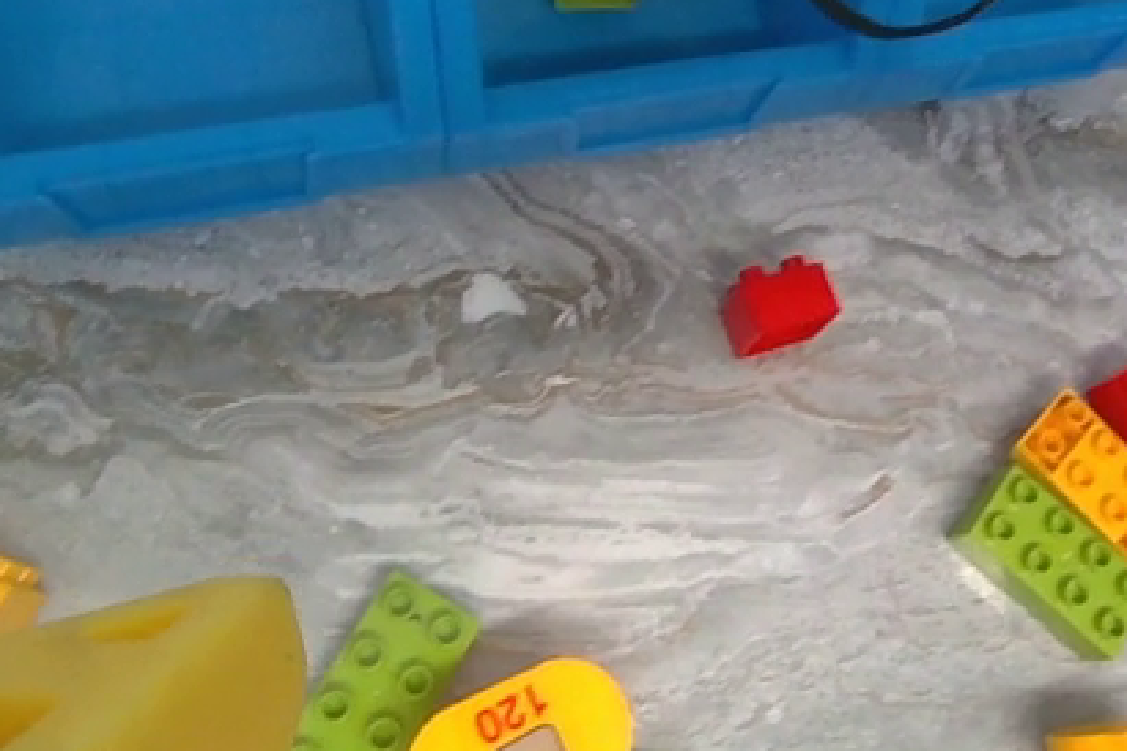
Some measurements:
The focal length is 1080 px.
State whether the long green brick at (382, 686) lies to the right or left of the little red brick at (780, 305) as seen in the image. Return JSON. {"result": "left"}
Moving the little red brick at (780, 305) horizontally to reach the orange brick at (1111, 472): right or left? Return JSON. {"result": "right"}
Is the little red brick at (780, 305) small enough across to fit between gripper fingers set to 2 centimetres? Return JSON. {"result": false}
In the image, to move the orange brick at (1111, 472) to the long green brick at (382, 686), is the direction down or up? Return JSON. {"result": "down"}
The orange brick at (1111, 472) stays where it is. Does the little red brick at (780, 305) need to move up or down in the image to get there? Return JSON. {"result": "down"}
